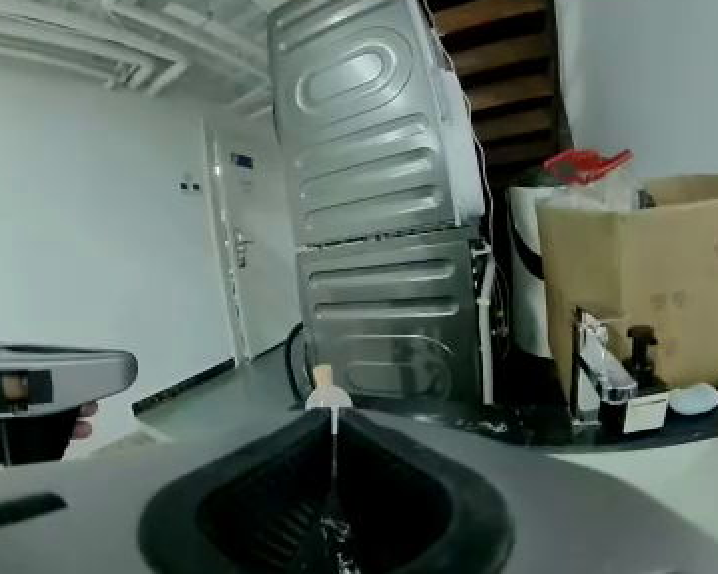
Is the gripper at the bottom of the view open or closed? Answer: It looks closed.
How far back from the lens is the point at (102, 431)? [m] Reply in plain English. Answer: Looks like 1.38 metres.
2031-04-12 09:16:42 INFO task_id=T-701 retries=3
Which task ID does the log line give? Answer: T-701
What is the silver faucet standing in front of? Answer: The silver faucet is in front of a brown cardboard box.
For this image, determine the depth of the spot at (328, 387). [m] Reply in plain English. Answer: About 0.48 metres from the camera.
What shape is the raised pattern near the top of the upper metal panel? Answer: It is a rounded oval with a smaller oval inside it.
